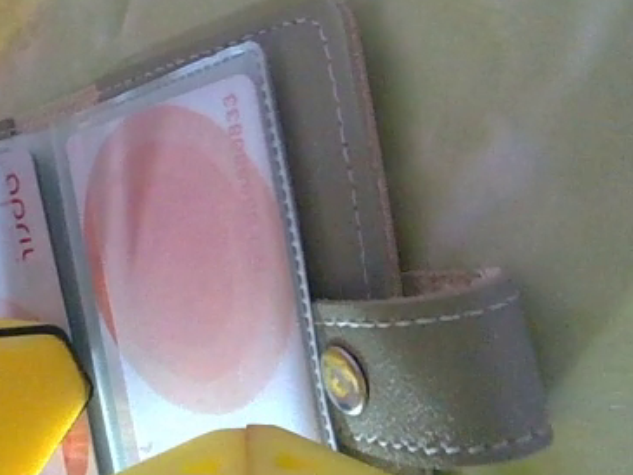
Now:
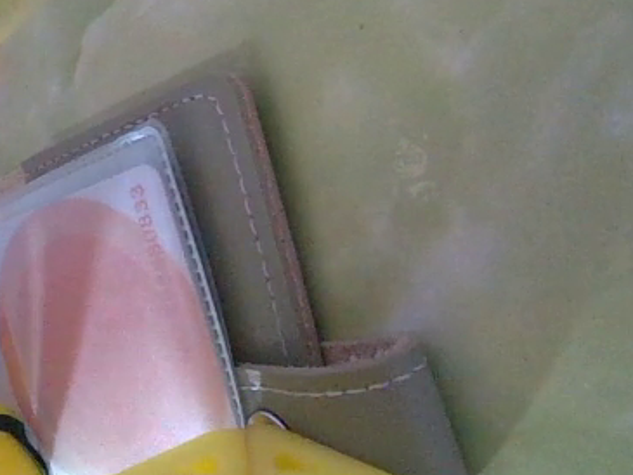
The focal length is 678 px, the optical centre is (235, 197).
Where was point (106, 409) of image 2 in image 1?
[153, 335]
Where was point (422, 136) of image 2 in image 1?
[465, 57]
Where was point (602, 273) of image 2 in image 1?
out of view
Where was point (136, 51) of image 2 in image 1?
out of view
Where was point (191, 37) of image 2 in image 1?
out of view
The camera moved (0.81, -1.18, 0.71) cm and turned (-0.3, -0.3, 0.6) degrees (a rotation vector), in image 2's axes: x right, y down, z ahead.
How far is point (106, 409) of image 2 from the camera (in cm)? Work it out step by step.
Same point in image 1: (153, 335)
Lens distortion: small
Corrected for the turn = (153, 335) rotated by (0.3, 0.3, -0.6) degrees = (158, 332)
Parallax in y = 332 - 409 = -77 px
Pixels from centre = 332 - 197 = 135 px
Depth = (focal length × move down - pixels from centre × move ahead) / parallax = (678 × (-1.18) - 135 × 0.71) / (-77) = (-800.04 - 95.85) / (-77) = -895.89 / (-77) = 11.6 cm
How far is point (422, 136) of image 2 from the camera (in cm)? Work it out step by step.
Same point in image 1: (465, 57)
Lens distortion: small
Corrected for the turn = (465, 57) rotated by (0.3, 0.3, -0.6) degrees = (468, 51)
Parallax in y = 51 - 136 = -85 px
Pixels from centre = 51 - 197 = -146 px
Depth = (focal length × move down - pixels from centre × move ahead) / parallax = (678 × (-1.18) - (-146) × 0.71) / (-85) = (-800.04 - (-103.66)) / (-85) = -696.38 / (-85) = 8.2 cm
